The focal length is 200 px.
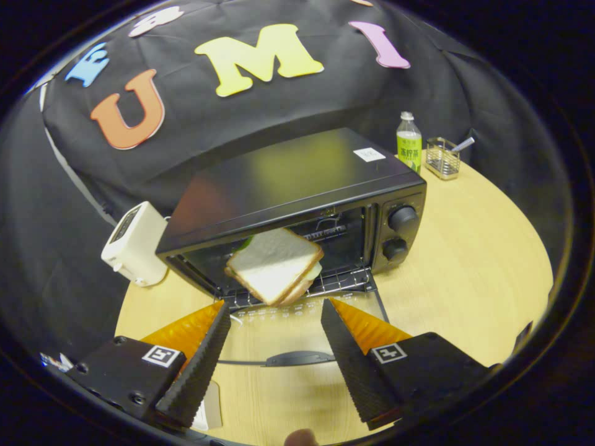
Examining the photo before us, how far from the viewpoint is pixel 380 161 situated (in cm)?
20.6

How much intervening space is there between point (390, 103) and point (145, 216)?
0.81 m

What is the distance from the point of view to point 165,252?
18.0cm

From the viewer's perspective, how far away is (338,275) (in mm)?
283

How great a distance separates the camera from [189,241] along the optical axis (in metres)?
0.18

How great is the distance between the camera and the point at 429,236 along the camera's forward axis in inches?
12.81

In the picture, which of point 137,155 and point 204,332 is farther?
point 137,155

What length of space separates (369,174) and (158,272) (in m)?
0.48

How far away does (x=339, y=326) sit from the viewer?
0.11 meters

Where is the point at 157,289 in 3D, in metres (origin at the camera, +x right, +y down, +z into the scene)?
(-0.331, 0.186, 0.367)

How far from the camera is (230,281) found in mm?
279

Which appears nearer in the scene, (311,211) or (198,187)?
(311,211)

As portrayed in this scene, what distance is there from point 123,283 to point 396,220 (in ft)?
3.14

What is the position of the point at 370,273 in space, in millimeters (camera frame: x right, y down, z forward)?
(106, 82, 266)

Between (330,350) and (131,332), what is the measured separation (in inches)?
17.10

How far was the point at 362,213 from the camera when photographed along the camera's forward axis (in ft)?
0.65

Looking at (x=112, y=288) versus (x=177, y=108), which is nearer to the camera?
(x=177, y=108)

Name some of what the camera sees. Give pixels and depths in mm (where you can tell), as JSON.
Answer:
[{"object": "green-labelled bottle", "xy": [409, 143], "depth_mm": 341}, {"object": "black toaster oven", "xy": [294, 179], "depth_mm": 213}, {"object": "wire rack", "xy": [335, 282]}, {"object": "white appliance", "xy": [133, 244], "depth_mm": 309}, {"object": "small wire holder", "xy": [442, 158]}, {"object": "round wooden table", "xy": [469, 273]}]
